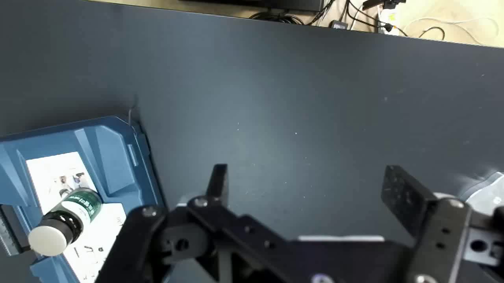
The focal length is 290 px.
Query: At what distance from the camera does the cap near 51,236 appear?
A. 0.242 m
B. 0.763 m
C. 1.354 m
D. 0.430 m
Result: D
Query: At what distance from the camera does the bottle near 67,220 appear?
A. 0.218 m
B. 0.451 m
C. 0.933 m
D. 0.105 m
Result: B
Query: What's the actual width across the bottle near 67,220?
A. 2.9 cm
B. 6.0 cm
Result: B
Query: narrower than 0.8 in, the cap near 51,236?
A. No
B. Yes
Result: A
